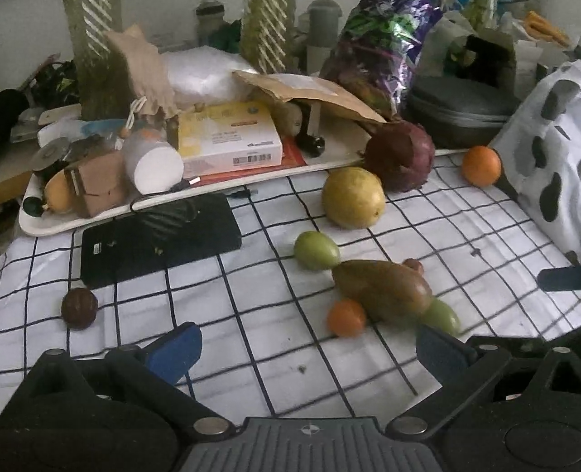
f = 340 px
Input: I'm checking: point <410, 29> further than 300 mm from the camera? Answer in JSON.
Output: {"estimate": true}
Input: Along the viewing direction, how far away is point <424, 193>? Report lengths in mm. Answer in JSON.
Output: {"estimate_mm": 361}
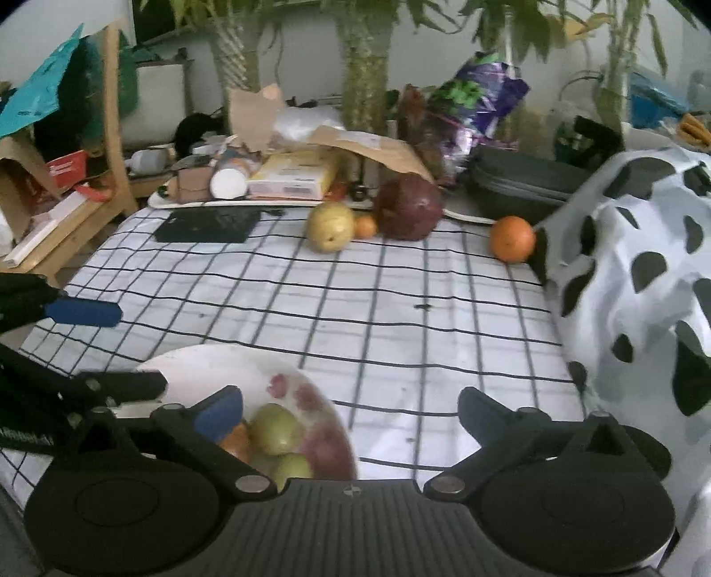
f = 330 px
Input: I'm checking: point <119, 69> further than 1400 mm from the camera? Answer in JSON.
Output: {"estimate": false}
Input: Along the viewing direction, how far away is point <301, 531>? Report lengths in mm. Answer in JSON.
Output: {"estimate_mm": 43}
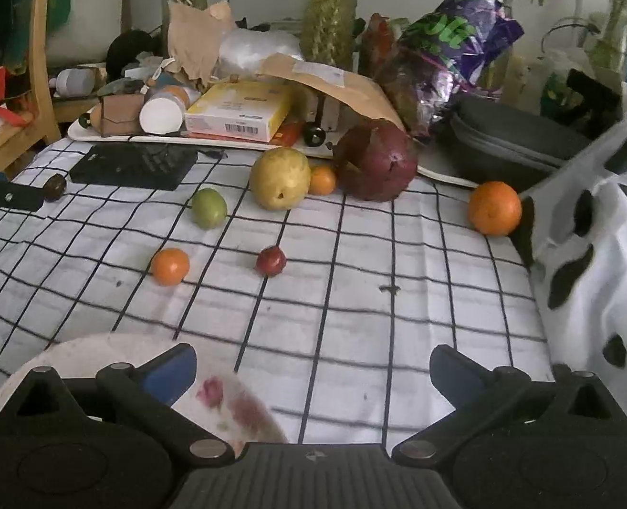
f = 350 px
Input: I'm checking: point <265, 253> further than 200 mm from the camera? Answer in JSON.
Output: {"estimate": true}
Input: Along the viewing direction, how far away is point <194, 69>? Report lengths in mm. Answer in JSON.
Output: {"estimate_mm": 386}
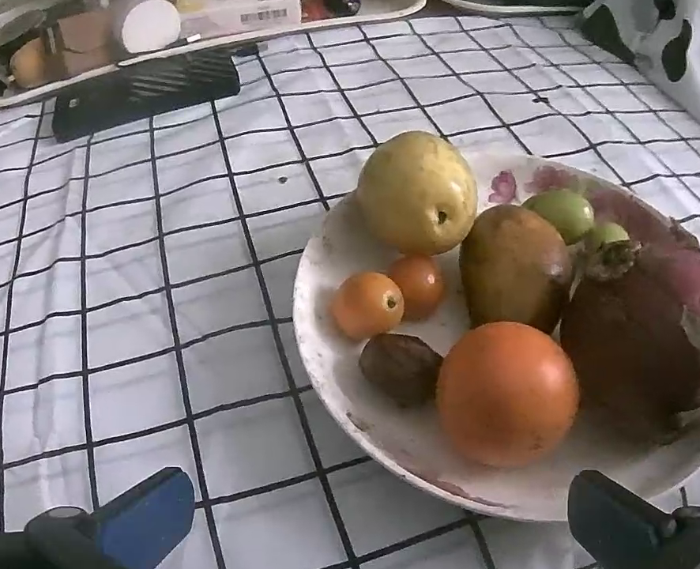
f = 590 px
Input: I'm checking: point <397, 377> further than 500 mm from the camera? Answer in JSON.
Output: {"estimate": false}
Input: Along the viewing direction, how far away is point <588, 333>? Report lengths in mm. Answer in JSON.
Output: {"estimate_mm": 201}
